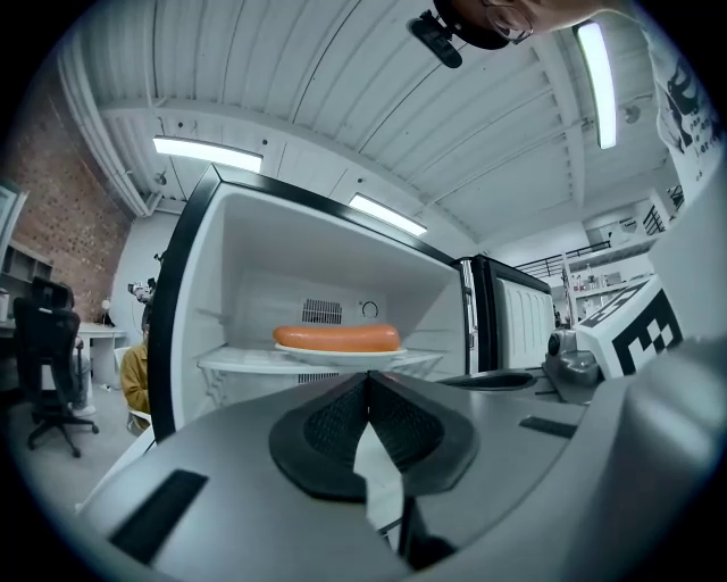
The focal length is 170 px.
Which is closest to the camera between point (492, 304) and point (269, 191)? point (269, 191)
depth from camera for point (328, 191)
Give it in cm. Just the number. 204.0
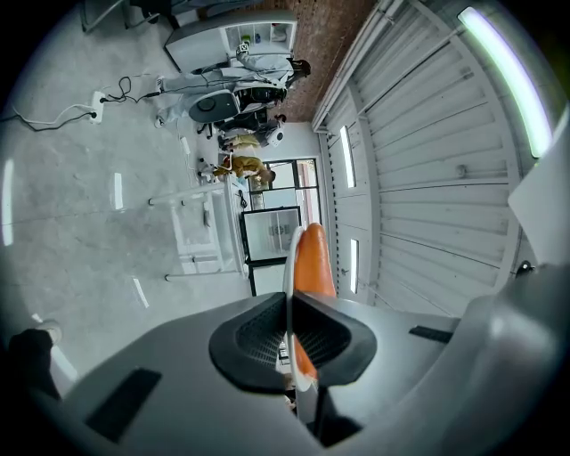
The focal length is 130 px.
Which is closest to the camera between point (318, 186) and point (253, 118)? point (253, 118)
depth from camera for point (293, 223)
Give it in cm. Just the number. 122.9
